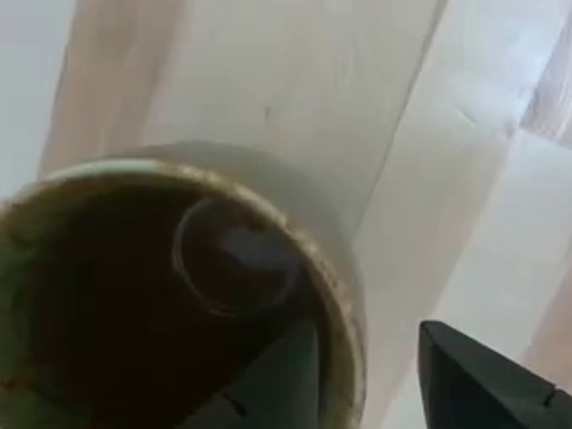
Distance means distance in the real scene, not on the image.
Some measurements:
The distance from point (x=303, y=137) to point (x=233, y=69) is 0.038 meters.
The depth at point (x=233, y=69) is 0.223 meters.
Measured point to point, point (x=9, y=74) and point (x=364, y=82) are 0.145 meters apart.
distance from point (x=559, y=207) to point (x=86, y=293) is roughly 0.182 meters
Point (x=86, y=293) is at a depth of 0.180 meters.
